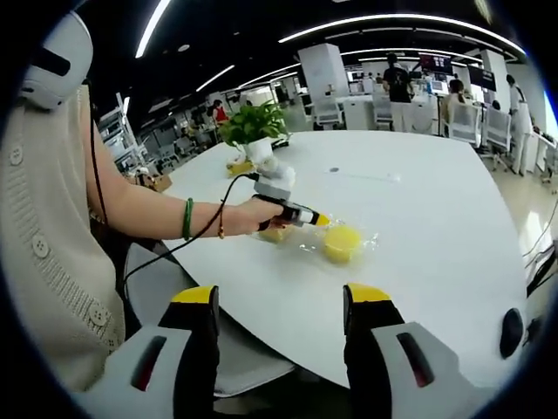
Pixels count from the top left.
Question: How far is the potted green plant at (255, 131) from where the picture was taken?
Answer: 86.2 cm.

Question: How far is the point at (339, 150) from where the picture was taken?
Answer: 84.0 cm.

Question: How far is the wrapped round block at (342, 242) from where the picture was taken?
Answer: 35.0 cm.

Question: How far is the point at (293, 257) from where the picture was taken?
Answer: 40.3 cm.

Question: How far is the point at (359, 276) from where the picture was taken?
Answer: 31.4 cm.

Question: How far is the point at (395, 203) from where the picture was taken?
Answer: 43.9 cm.

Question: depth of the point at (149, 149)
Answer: 467.2 cm.

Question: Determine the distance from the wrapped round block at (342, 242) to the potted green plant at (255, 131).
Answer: 72.5 cm.

